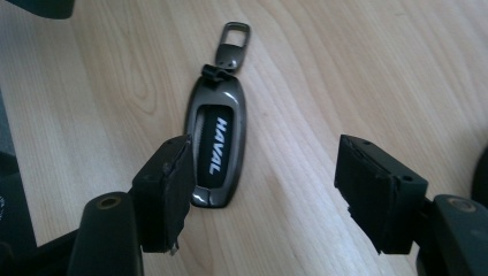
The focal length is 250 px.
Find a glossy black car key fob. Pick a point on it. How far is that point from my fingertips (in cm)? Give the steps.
Where the fingertips would meet: at (263, 152), depth ~ 11.2 cm
Glossy black car key fob: at (215, 115), depth ~ 16.5 cm
Ahead = object depth - fingertip depth = 16.5 - 11.2 = 5.3 cm
Right of the fingertips ~ -2.7 cm
Down from the fingertips ~ -2.1 cm
Straight-line distance = sqrt(ahead**2 + right**2 + down**2) = sqrt(5.3**2 + (-2.7)**2 + (-2.1)**2) = 6.3 cm
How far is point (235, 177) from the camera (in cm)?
16.2
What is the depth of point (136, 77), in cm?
18.8
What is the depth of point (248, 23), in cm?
19.8
